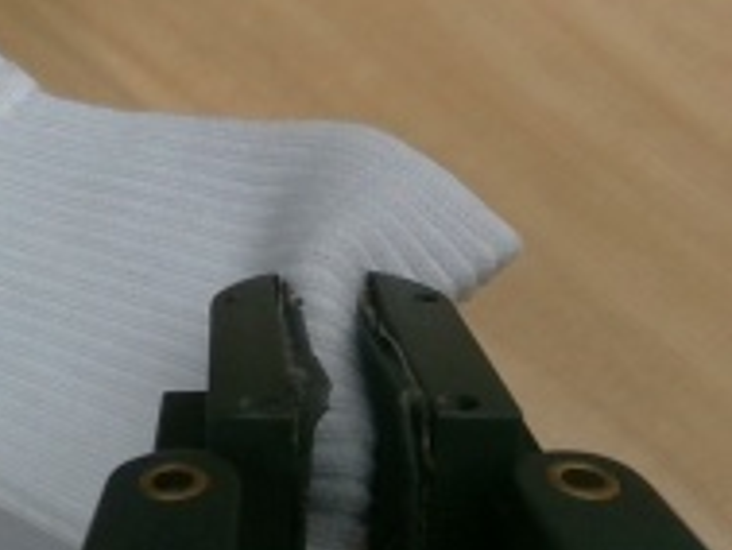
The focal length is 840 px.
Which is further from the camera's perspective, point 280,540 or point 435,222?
point 435,222

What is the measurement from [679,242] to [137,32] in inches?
5.88

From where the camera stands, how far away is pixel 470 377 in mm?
83

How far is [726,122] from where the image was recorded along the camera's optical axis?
224 millimetres

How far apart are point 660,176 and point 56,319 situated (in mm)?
154

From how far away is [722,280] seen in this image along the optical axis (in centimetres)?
20.2

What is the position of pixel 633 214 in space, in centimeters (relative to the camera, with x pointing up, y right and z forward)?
(1.4, 6.2, 21.0)

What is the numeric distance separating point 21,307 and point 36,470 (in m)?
0.029

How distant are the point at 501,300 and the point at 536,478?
0.124 metres

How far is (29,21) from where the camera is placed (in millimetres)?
229

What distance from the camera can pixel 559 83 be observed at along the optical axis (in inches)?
8.96

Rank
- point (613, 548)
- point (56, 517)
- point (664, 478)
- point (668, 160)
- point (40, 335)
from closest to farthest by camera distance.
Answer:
point (613, 548), point (56, 517), point (40, 335), point (664, 478), point (668, 160)

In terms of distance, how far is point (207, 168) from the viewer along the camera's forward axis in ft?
0.405

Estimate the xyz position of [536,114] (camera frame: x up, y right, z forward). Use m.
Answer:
(0.041, 0.042, 0.223)

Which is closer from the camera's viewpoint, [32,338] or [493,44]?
[32,338]

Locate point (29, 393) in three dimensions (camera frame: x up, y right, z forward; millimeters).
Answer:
(-16, -47, 111)

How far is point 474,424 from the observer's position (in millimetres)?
77

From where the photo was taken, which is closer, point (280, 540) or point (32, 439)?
point (280, 540)

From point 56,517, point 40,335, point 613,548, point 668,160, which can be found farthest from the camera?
point 668,160

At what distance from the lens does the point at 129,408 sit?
107 mm

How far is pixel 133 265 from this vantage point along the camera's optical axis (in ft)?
0.397

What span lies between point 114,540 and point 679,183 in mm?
184

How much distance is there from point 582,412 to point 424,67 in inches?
3.89
